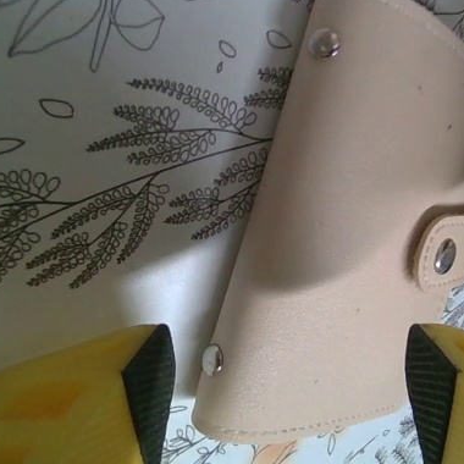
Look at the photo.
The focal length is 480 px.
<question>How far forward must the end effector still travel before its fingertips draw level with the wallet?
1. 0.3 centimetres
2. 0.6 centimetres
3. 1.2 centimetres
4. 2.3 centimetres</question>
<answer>4</answer>
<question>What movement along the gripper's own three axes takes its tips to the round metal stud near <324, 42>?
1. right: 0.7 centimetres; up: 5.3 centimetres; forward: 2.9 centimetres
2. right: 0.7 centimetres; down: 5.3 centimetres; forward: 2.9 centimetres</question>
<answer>1</answer>
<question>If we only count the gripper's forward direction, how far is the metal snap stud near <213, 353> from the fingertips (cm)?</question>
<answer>0.8 centimetres</answer>
